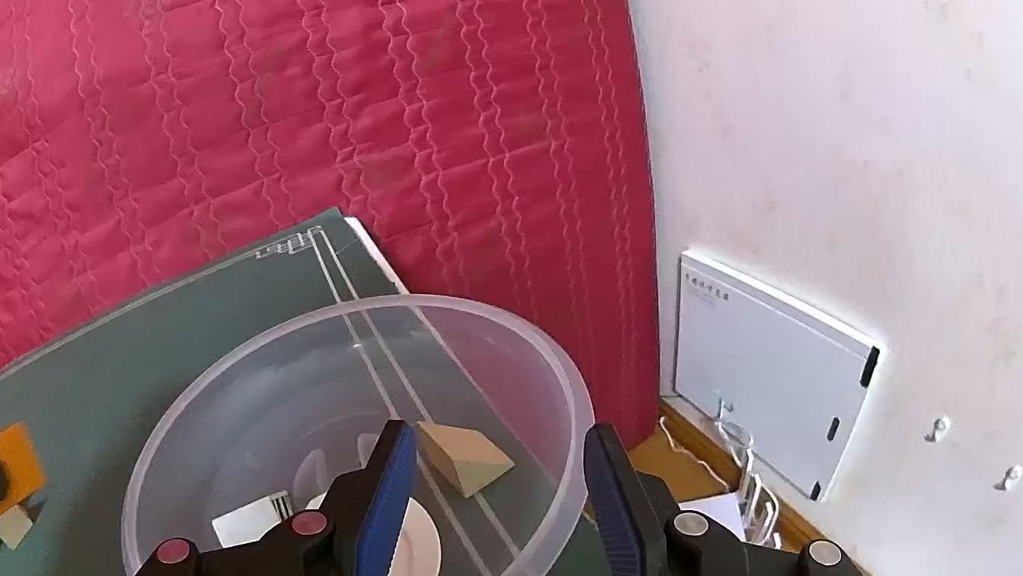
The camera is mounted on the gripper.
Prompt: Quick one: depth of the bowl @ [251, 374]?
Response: 254 mm

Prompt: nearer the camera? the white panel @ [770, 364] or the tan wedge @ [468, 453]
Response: the tan wedge

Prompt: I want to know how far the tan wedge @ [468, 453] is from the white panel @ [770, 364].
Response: 659 mm

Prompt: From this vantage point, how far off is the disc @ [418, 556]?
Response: 146 mm

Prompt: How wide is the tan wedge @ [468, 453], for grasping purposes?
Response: 34 mm

